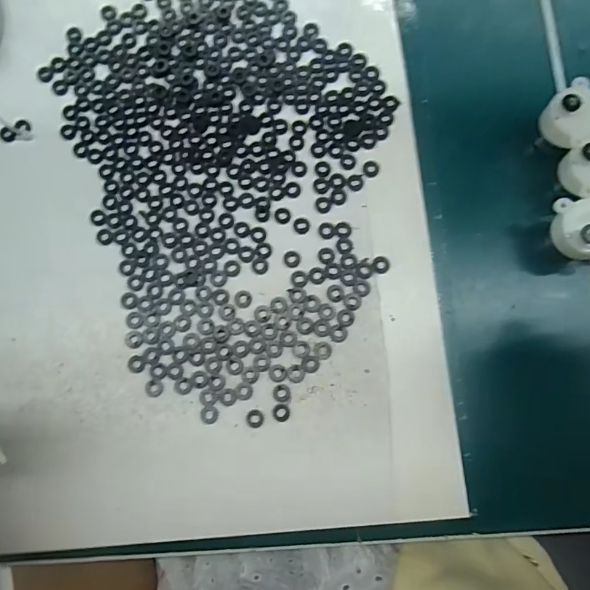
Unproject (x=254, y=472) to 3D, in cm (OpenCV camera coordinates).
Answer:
(-2.3, 10.2, 24.2)

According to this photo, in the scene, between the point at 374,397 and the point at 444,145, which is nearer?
the point at 374,397

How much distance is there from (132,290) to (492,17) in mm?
297

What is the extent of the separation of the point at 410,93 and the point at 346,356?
0.175 meters

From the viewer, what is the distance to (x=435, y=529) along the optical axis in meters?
0.253

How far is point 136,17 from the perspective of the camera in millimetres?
308

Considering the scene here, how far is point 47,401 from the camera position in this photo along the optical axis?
243 mm

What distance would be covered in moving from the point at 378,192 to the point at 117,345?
0.617ft

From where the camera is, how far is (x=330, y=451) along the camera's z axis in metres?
0.252

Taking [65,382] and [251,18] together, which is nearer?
[65,382]

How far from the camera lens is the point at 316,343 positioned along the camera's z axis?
0.268 meters

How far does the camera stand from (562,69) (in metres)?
0.327

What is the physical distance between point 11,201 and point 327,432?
0.245m

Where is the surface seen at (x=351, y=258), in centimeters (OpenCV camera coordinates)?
(3.3, -2.0, 28.3)

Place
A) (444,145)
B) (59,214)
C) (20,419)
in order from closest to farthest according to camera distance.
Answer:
(20,419)
(59,214)
(444,145)

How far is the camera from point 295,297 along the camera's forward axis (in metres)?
0.274

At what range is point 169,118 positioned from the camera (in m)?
0.295

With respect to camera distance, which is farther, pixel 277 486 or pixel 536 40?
pixel 536 40

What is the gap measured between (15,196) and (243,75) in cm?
16.7

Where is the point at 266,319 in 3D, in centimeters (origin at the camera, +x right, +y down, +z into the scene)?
(-1.8, 1.7, 26.8)

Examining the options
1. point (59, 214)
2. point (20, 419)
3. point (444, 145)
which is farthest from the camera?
point (444, 145)

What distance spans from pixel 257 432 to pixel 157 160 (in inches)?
7.16

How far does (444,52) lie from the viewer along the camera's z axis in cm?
32.3
